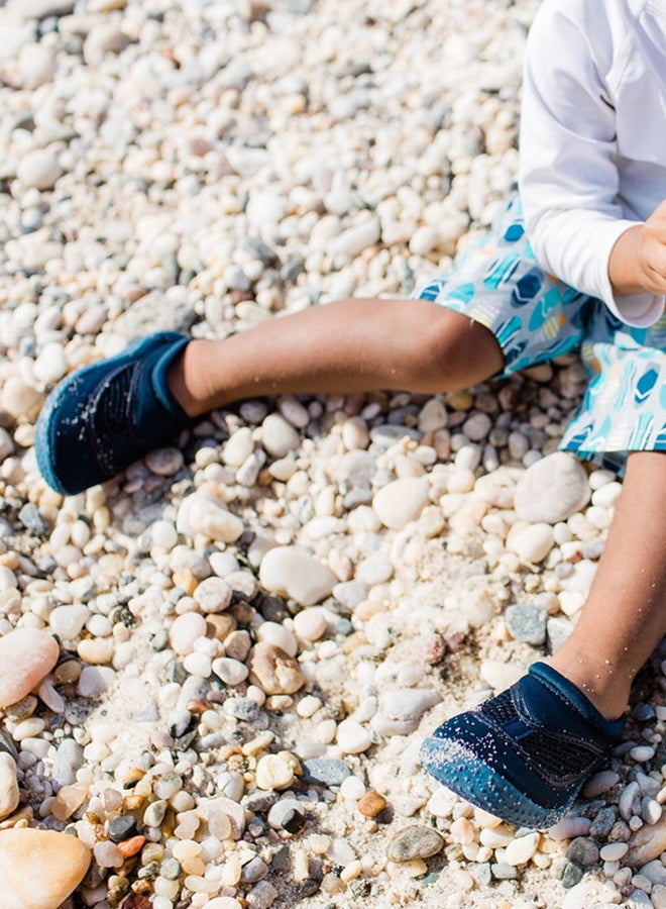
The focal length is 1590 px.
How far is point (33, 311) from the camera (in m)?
1.255
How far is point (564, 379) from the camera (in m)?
1.152
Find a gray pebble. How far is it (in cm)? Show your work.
Pixel: (415, 843)
Opposite edges: (387, 851), (442, 837)
Span in the image = √((442 - 387)² + (851 - 837)²) = 57 px
Physical span ≈ 3.4 cm
Depth = focal length · physical span / span in the image = 1590 · 3.4 / 57 = 94.8 cm
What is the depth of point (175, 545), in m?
1.111
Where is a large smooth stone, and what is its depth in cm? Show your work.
Pixel: (296, 575)
Opposite edges: (261, 561), (332, 589)
Span in the image = √((332 - 261)² + (589 - 561)²) = 76 px
Physical span ≈ 5.2 cm
Depth = focal length · physical span / span in the image = 1590 · 5.2 / 76 = 108.8 cm
